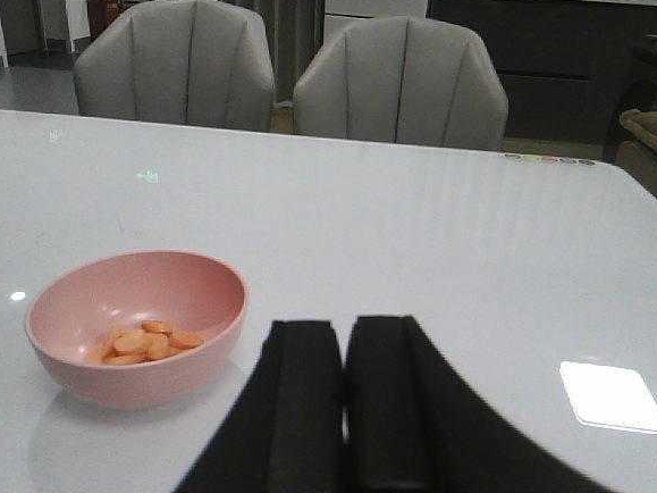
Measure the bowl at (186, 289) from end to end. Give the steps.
Real size ≈ 12.2 cm
Edge pixels: (26, 329), (239, 329)
Apparent size = 239 − 26 = 213 px
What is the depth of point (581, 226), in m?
0.650
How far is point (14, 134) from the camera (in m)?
0.847
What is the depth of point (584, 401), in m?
0.383
